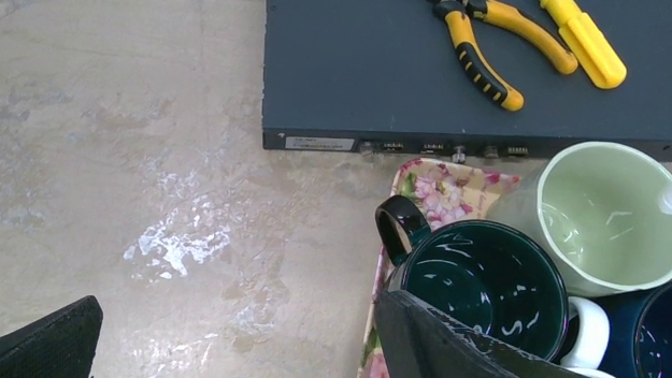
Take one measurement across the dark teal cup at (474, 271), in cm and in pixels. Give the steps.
Physical size ≈ 11.5 cm
Opposite edges: (379, 232), (568, 310)
Size in pixels = √((568 - 379)² + (310 - 232)²) = 204 px
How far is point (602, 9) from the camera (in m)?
0.34
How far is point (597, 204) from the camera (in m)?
0.30
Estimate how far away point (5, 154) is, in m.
0.36
